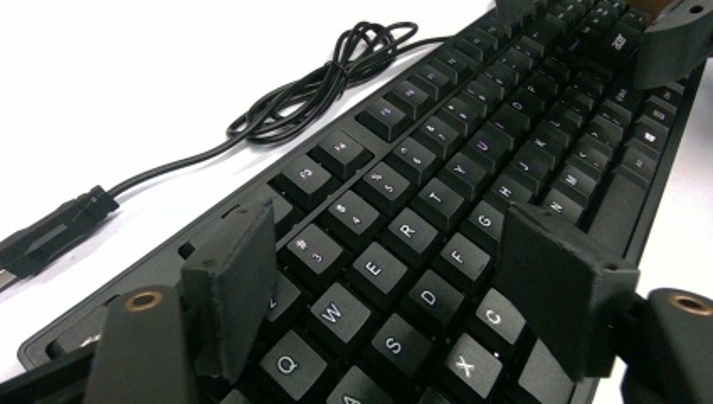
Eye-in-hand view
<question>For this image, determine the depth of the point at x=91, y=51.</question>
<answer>0.182 m</answer>
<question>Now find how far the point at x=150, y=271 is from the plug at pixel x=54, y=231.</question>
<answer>0.040 m</answer>
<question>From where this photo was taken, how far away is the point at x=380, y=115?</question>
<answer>0.154 m</answer>
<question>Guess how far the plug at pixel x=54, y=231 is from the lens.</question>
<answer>0.117 m</answer>
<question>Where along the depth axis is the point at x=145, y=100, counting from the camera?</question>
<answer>0.169 m</answer>
